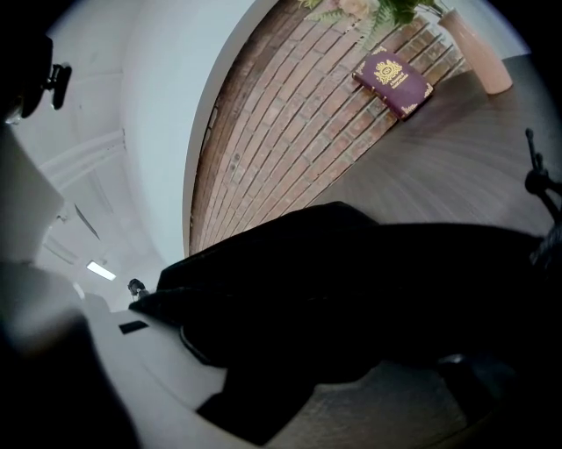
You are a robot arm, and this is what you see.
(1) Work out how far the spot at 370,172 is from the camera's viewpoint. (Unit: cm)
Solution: about 27.5 cm
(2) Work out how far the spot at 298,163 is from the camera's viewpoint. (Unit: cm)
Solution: about 54.2 cm
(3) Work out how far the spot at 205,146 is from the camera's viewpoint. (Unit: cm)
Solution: about 67.3 cm
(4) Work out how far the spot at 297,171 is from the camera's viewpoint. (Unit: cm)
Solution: about 56.2 cm
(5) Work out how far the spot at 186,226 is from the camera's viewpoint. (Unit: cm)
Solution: about 116.0 cm
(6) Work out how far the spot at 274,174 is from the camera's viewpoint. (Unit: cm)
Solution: about 61.3 cm
